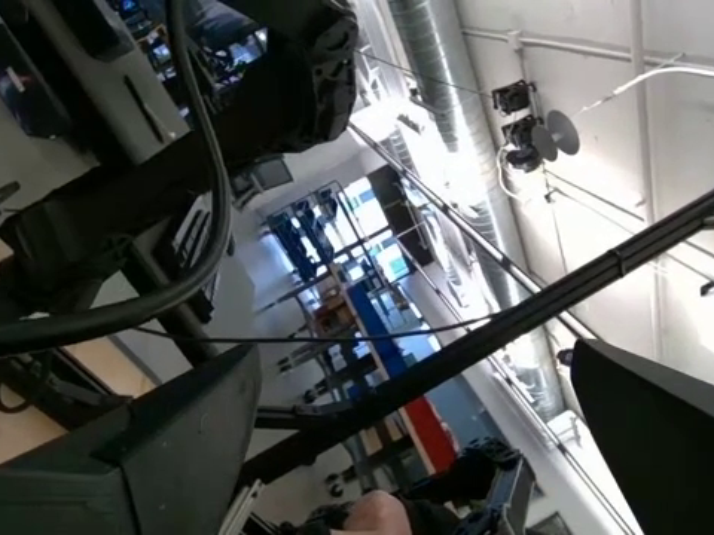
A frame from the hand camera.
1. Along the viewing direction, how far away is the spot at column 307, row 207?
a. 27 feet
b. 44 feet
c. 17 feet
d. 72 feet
c
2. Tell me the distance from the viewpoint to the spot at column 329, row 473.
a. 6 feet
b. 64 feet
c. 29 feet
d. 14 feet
d
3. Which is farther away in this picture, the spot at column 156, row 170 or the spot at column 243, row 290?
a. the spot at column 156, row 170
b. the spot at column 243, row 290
b
